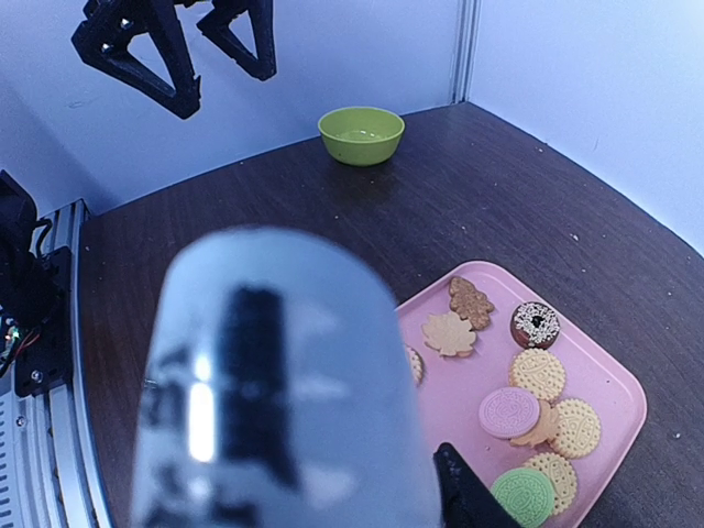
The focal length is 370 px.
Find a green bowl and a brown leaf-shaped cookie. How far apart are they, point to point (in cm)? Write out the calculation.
Green bowl: at (341, 127), depth ≈ 50.6 cm
Brown leaf-shaped cookie: at (470, 303), depth ≈ 31.0 cm
Offset in the image plane ≈ 25.5 cm
Depth offset = 50.6 − 31.0 = 19.6 cm
Distance = √(offset in the image plane² + depth offset²) = √(25.5² + 19.6²) = 32.2 cm
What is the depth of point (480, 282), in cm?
33.9
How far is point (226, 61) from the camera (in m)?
0.453
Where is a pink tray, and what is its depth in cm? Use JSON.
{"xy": [453, 389], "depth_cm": 26.4}
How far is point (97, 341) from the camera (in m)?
0.289
